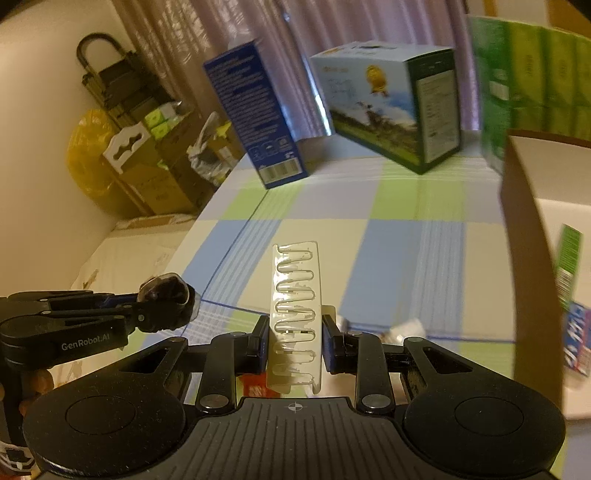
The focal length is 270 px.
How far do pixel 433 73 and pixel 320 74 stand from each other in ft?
0.859

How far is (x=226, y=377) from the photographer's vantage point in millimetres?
69

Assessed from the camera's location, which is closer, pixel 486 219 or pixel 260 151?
pixel 486 219

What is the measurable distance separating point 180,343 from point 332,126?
635 millimetres

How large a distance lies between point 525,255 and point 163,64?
2049mm

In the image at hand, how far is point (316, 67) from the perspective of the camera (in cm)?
48.3

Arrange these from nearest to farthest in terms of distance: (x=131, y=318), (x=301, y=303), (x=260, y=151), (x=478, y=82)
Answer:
(x=301, y=303)
(x=131, y=318)
(x=478, y=82)
(x=260, y=151)

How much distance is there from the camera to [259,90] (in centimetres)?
39.5

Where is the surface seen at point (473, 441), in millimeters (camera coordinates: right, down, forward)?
(37, 38, 38)

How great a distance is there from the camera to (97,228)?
4.548ft

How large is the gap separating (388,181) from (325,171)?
0.134 meters

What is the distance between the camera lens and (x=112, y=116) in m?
1.245

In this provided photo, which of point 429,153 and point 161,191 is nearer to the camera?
point 429,153

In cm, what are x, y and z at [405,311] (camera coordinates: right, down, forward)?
(12.6, 6.3, 29.5)

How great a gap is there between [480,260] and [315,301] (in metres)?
0.277

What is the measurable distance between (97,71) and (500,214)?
82.31 inches

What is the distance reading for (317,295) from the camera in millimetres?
134

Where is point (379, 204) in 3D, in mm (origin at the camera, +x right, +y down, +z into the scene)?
(133, -81, 416)

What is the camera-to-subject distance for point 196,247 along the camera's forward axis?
51.0 cm

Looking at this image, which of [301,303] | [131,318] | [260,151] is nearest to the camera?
[301,303]

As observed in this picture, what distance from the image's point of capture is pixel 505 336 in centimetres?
22.6

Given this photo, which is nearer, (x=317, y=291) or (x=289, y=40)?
(x=317, y=291)

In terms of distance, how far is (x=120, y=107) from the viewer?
1285mm
